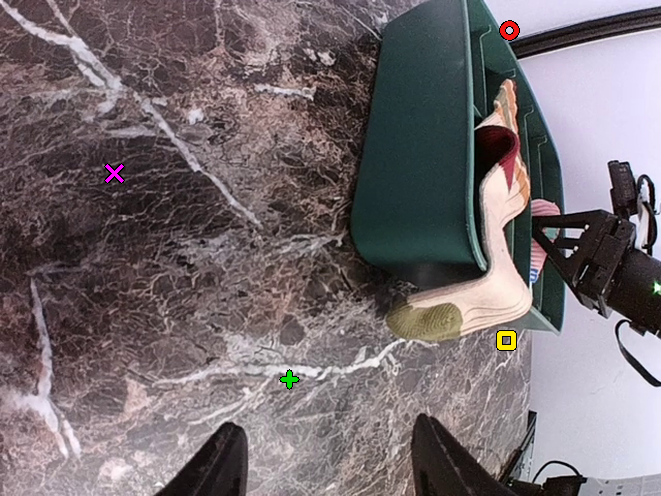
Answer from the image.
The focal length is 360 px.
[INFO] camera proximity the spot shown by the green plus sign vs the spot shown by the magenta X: The spot shown by the magenta X.
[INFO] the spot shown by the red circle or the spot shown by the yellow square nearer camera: The spot shown by the yellow square.
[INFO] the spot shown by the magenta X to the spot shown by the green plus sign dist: 13.1 centimeters.
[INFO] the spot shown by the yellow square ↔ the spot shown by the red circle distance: 52.9 centimeters.
